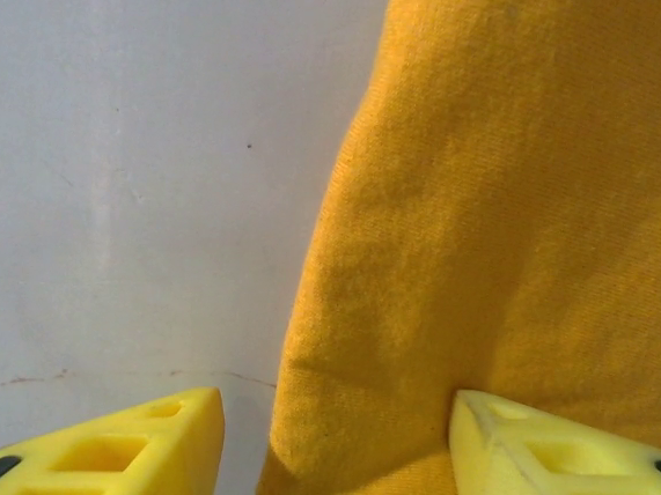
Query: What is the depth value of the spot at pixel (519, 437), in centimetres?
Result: 7.0 centimetres.
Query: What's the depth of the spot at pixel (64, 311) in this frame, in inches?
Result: 3.7 inches.
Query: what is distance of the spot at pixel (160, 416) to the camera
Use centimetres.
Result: 7.7 centimetres.
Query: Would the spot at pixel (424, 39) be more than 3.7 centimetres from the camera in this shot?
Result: Yes.
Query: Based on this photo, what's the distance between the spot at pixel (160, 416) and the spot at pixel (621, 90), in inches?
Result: 3.7 inches.
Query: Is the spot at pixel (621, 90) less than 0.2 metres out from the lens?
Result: Yes.
